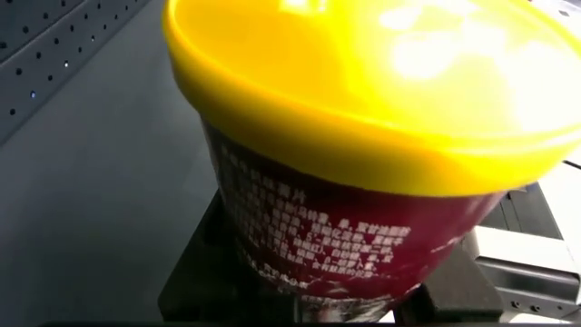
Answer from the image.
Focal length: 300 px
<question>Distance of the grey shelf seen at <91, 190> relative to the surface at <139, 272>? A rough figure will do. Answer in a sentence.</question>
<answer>Between the surface at <139, 272> and the grey shelf seen at <91, 190>, the distance is 8 centimeters.</answer>
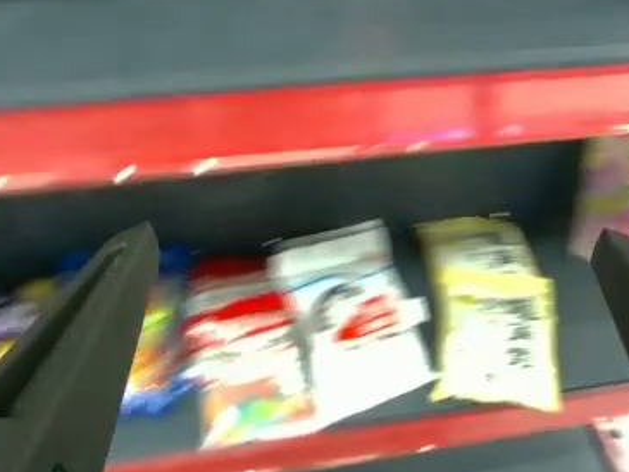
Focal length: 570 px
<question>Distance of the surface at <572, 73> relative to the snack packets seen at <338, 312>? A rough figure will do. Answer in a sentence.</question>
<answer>Between the snack packets seen at <338, 312> and the surface at <572, 73>, the distance is 39 centimeters.</answer>
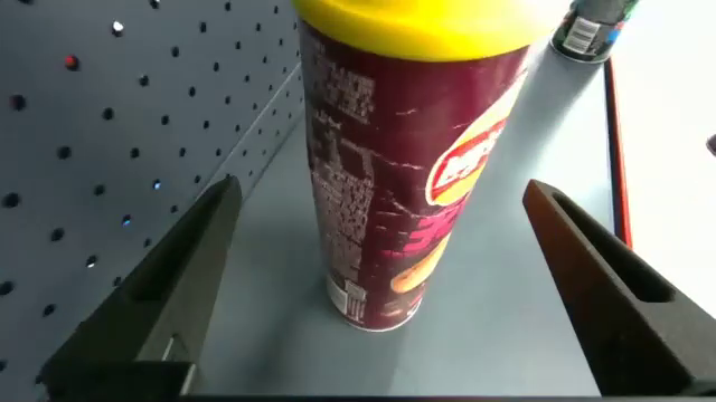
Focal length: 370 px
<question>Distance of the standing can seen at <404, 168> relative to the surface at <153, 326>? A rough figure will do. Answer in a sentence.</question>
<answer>Between the surface at <153, 326> and the standing can seen at <404, 168>, the distance is 7 centimeters.</answer>
